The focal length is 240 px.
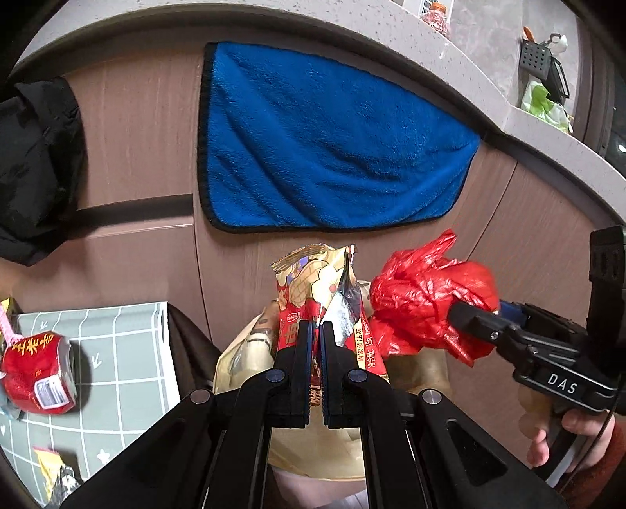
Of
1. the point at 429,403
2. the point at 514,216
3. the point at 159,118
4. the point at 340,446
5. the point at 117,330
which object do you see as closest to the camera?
the point at 429,403

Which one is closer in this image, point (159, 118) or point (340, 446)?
point (159, 118)

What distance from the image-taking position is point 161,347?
0.184 metres

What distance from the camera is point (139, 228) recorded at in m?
0.177

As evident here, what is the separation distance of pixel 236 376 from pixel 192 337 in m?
0.108

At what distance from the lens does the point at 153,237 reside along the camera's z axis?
187 mm

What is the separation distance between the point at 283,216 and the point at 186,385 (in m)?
0.187

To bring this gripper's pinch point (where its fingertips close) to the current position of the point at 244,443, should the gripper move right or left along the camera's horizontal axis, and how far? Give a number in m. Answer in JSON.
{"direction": "left", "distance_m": 0.018}

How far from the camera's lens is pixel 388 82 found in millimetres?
168

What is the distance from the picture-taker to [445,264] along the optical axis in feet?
0.510

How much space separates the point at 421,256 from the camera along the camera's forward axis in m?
0.162

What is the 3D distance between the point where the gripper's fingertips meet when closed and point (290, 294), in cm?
2.2

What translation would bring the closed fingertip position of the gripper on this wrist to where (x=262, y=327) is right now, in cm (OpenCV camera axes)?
(-5.3, 3.1, 10.7)

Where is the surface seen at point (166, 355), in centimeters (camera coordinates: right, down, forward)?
(-13.7, 8.4, 18.1)

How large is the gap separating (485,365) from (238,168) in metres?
0.488

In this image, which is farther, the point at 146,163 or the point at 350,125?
the point at 350,125

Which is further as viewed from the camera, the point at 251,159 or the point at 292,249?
the point at 292,249

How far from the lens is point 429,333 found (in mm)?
141

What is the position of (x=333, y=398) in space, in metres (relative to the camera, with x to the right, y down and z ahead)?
(0.006, 0.043, 0.069)

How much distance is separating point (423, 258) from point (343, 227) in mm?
118

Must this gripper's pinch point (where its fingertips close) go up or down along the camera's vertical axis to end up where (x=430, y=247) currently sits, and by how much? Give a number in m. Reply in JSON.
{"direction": "up", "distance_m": 0.047}

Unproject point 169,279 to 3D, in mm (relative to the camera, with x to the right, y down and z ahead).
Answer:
(-154, 16, 222)

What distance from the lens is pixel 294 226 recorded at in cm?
23.7

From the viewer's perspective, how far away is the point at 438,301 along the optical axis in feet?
0.456

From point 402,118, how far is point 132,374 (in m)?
0.358

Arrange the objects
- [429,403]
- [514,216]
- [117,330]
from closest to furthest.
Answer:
[429,403]
[117,330]
[514,216]

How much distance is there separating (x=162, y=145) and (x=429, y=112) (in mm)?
262
